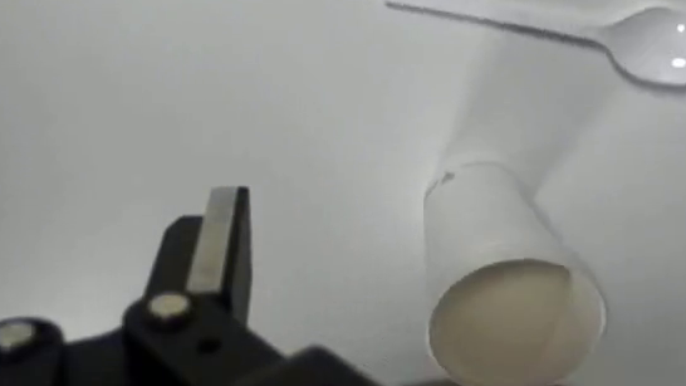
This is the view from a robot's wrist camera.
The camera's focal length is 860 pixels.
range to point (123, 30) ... 15.9 in
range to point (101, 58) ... 16.2 in
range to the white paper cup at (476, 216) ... 15.6 in
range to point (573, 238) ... 18.9 in
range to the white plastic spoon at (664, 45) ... 15.8 in
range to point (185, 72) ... 16.4 in
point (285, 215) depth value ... 18.2 in
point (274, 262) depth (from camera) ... 18.9 in
